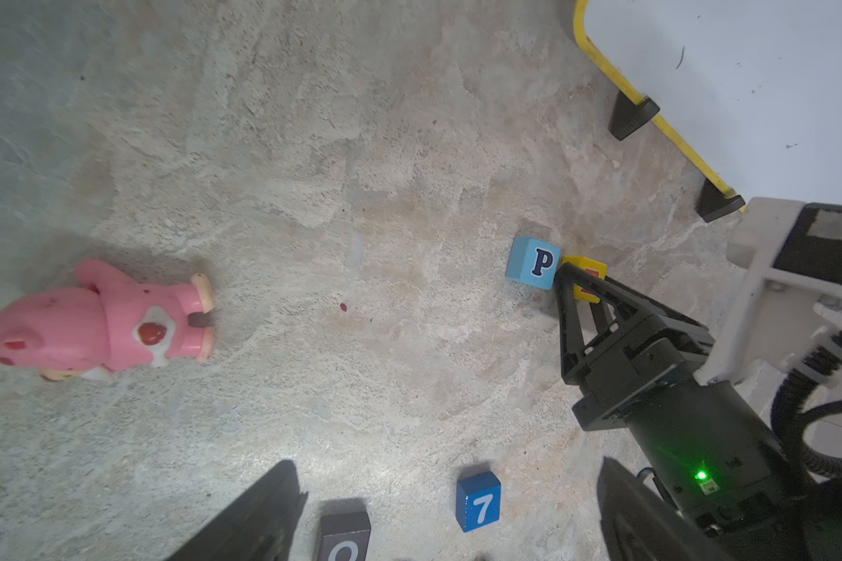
### From the wrist camera, does the block seen at (478,489) show up left or right of the gripper? Reply in plain English.
Horizontally, the block seen at (478,489) is offset from the gripper to the right.

### How far away does the block seen at (478,489) sit from the point where this was shot? Reply in plain English.
The distance from the camera to the block seen at (478,489) is 22.8cm.

